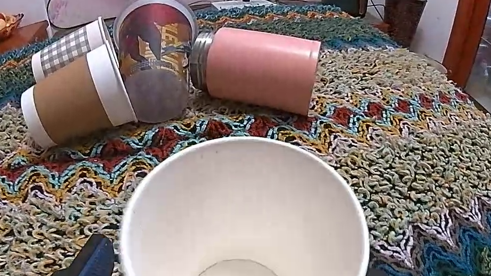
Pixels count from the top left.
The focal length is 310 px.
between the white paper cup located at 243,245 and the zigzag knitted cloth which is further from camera The zigzag knitted cloth is the more distant one.
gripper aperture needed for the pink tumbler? My estimate is 0.060 metres.
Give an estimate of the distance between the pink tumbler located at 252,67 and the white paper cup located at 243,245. Close to 0.143 metres.
